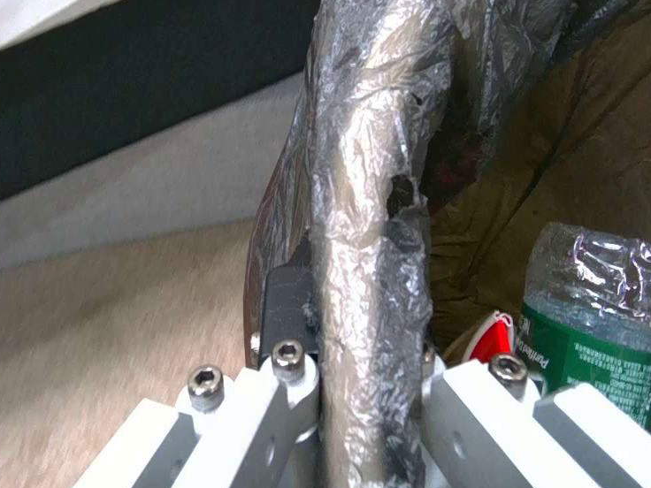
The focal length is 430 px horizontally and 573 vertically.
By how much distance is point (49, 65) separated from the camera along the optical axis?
1.285 ft

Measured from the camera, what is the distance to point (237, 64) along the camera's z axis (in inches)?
19.40

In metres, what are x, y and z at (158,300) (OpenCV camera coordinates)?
(-0.246, 0.062, 0.622)

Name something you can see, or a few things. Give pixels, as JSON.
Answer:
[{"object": "green-labelled bottle", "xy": [600, 315]}]

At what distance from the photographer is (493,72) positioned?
0.133 metres

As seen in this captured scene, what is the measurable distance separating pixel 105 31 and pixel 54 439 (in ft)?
1.290

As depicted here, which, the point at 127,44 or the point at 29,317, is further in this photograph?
the point at 29,317

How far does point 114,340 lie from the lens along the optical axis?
1.948 feet

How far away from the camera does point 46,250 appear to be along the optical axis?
639 mm

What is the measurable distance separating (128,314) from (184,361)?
108mm

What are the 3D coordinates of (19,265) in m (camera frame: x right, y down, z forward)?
(-0.484, 0.026, 0.645)

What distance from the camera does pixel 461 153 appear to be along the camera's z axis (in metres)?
0.151

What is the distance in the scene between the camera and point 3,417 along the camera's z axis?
0.545m

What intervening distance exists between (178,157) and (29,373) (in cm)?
30.6

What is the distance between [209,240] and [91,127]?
24.4 centimetres

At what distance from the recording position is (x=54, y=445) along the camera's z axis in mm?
530

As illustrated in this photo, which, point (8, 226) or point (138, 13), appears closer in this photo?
point (138, 13)

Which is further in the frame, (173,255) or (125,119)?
(173,255)
